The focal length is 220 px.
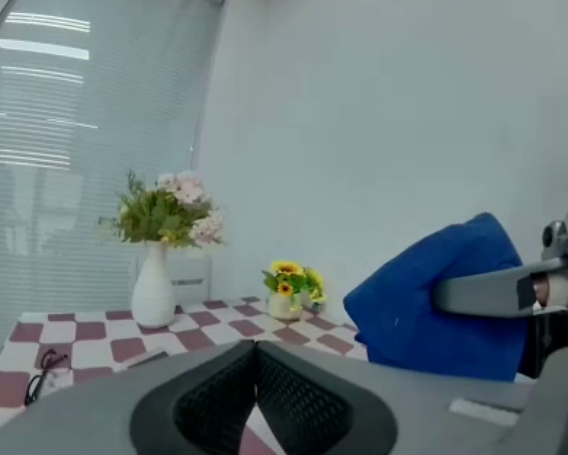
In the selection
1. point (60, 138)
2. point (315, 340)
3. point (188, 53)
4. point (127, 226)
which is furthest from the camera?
point (188, 53)

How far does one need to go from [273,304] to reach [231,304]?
0.468 ft

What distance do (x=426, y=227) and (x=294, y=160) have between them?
507 mm

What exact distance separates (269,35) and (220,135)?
69.2 cm

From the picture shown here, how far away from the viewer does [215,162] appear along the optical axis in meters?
0.977

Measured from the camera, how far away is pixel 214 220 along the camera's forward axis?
1.292 ft

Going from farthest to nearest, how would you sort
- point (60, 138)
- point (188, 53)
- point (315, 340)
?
point (188, 53) > point (60, 138) > point (315, 340)

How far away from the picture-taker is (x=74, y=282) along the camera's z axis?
616 millimetres

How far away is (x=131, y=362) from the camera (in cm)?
24.7

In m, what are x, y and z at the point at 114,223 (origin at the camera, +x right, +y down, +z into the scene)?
(-0.353, -0.012, 0.377)

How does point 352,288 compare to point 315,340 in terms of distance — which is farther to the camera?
point 352,288

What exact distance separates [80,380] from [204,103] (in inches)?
44.30

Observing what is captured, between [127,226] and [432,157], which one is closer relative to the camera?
[127,226]

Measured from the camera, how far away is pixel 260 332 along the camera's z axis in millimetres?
497

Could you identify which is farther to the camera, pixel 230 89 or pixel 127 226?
pixel 230 89

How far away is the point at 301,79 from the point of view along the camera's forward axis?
0.827 meters

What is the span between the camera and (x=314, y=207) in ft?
2.412

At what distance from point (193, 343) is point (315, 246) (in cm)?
46.8

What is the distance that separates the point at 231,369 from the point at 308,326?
1.776 feet

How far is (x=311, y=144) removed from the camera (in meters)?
0.766

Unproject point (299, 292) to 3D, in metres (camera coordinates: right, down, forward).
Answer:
(0.047, 0.182, 0.597)

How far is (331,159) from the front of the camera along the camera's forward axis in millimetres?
704

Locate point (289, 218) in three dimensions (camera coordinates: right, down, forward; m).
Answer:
(0.022, -0.032, 0.799)
